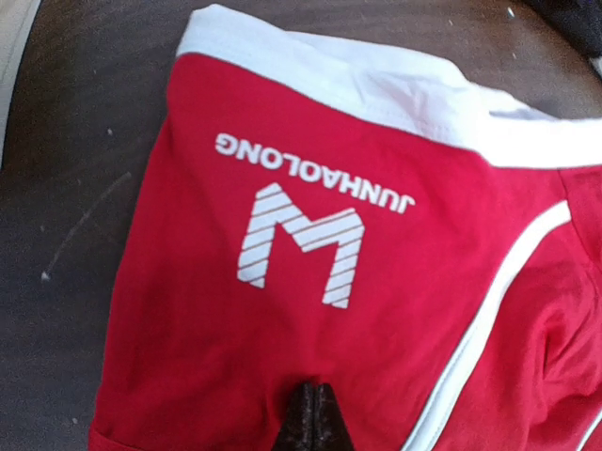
How far off is the spot at column 349, row 157 from whoever took this picture?
0.099 meters
Report the depth value at the spot at column 582, row 168.
0.117 meters
How far away does the spot at column 309, row 385 sit from the point where this was shot?
0.088 meters
What's the distance to the spot at column 224, row 409 from the camera position?
0.089 meters
